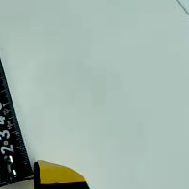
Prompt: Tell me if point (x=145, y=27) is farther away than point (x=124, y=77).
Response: Yes

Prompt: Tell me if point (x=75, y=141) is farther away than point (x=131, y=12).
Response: No

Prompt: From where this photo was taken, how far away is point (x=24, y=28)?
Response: I'd say 16.5 cm.

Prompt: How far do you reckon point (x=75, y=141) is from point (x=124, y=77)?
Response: approx 7.5 cm

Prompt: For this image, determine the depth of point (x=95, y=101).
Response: 16.5 cm, roughly.

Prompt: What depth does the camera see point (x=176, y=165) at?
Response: Maybe 17.6 cm.

